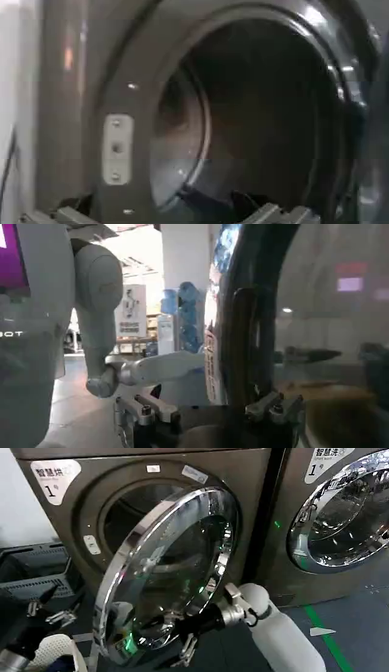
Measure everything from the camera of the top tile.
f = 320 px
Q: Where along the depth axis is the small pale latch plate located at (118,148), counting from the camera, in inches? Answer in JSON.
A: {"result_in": 15.3}
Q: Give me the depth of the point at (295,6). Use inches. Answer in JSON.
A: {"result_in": 21.5}
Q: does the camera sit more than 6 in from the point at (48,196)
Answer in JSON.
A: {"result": true}
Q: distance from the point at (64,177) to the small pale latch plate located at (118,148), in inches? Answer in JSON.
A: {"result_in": 2.9}
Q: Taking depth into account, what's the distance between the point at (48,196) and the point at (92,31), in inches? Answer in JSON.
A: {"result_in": 7.9}
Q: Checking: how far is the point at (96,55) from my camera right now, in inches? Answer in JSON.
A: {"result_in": 14.4}
